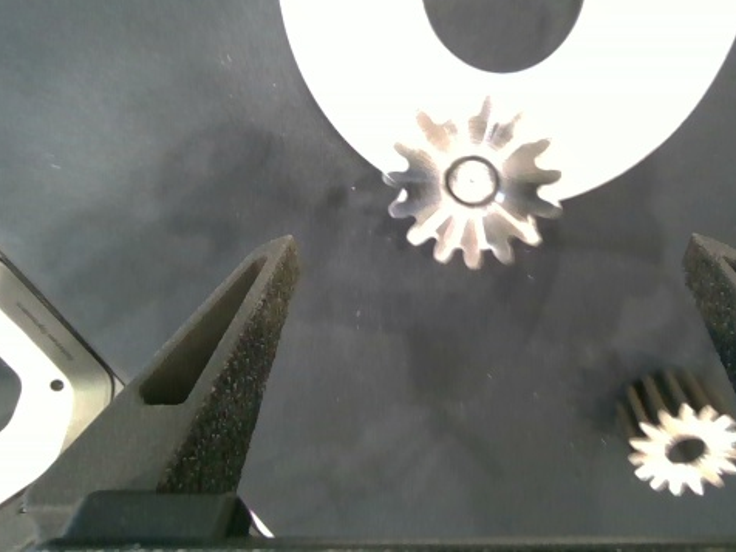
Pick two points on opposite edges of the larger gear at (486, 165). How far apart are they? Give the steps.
Real size ≈ 3.9 cm
Edge pixels: (436, 239), (519, 118)
Apparent size = √((519 - 436)² + (239 - 118)²) = 147 px
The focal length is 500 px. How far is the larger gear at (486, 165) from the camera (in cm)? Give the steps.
Distance = focal length · real size / apparent size = 500 · 3.9 / 147 = 13.3 cm
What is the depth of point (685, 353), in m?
0.198
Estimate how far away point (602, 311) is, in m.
0.194
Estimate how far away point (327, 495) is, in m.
0.243
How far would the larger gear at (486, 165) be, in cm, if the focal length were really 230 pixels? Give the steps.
Distance = focal length · real size / apparent size = 230 · 3.9 / 147 = 6.1 cm
